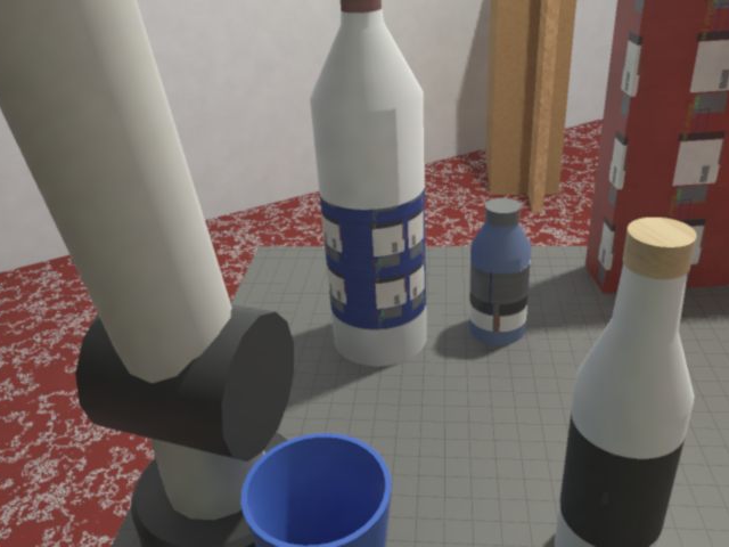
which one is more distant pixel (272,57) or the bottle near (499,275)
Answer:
pixel (272,57)
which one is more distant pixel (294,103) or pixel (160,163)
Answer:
pixel (294,103)
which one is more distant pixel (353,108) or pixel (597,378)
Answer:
pixel (353,108)
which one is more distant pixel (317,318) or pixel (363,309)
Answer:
pixel (317,318)
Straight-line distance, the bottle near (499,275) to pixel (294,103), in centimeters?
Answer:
approx. 241.8 centimeters
